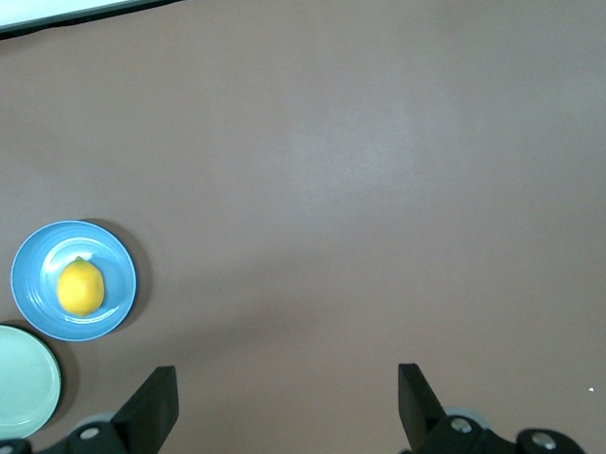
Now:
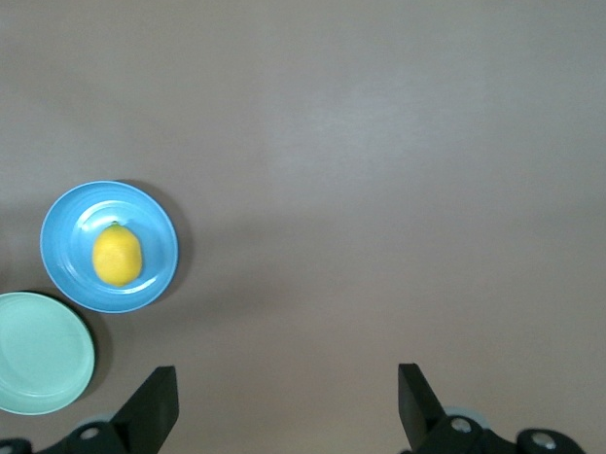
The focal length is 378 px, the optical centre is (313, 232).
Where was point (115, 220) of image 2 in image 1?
[79, 255]
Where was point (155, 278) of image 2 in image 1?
[118, 306]
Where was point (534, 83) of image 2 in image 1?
[451, 118]
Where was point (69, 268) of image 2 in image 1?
[38, 301]
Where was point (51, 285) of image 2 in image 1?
[20, 317]
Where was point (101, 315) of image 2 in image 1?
[67, 344]
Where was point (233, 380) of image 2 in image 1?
[193, 401]
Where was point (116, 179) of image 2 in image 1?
[81, 218]
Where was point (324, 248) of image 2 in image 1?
[271, 273]
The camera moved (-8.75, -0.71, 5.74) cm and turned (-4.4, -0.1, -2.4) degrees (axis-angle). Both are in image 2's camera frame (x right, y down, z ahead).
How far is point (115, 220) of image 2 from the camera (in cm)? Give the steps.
Match in image 1: (79, 255)
Lens distortion: small
With the camera's turn undone = (79, 255) rotated by (4.4, 0.1, 2.4) degrees = (80, 216)
Parallax in x = 80 - 115 = -35 px
Pixels from centre = 80 - 313 = -233 px
Depth = (focal length · move right - pixels from centre · move ahead) / parallax = (378 · (-8.75) - (-233) · 5.74) / (-35) = (-3307.5 - (-1337.42)) / (-35) = -1970.08 / (-35) = 56.3 cm
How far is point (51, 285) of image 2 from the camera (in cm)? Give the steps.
Match in image 1: (20, 317)
Lens distortion: small
With the camera's turn undone = (20, 317) rotated by (4.4, 0.1, 2.4) degrees = (22, 275)
Parallax in x = 22 - 51 = -29 px
Pixels from centre = 22 - 313 = -291 px
Depth = (focal length · move right - pixels from centre · move ahead) / parallax = (378 · (-8.75) - (-291) · 5.74) / (-29) = (-3307.5 - (-1670.34)) / (-29) = -1637.16 / (-29) = 56.5 cm
